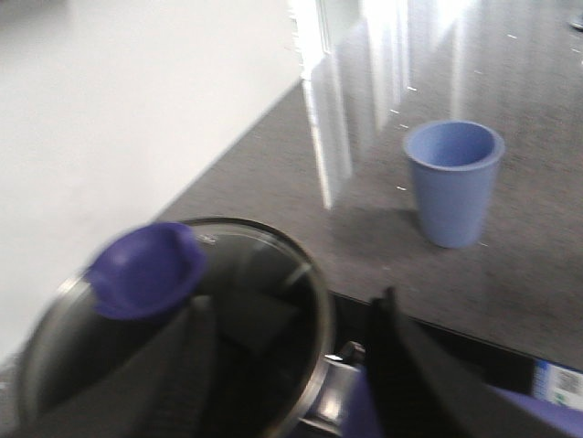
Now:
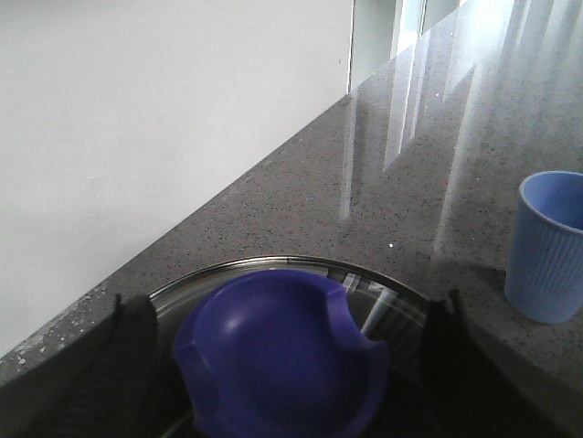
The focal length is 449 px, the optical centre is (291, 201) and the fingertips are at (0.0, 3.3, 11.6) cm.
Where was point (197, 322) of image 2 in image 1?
[103, 257]
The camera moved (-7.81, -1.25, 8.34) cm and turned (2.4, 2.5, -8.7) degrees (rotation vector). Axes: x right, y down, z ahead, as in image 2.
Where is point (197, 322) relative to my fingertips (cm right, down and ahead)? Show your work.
In image 1: (103, 257)
Lens distortion: small
Corrected for the turn = (103, 257) rotated by (-2.4, -2.5, 8.7) degrees = (71, 246)
Parallax in x = 71 - 197 = -126 px
Pixels from centre = 71 - 291 = -220 px
Depth = (focal length · move right - pixels from centre · move ahead) / parallax = (449 · (-7.81) - (-220) · 8.34) / (-126) = (-3506.69 - (-1834.8)) / (-126) = -1671.89 / (-126) = 13.3 cm
Right of the camera = (x - centre x) · depth / focal length = (197 - 291) · 13.3 / 449 = -2.8 cm
Down from the camera = (y - centre y) · depth / focal length = (322 - 201) · 13.3 / 449 = 3.6 cm
Offset = (right, down, depth) - fingertips = (-2.8, 3.6, 13.3) - (0.0, 3.3, 11.6) = (-2.8, 0.3, 1.7) cm
Between the fingers? no
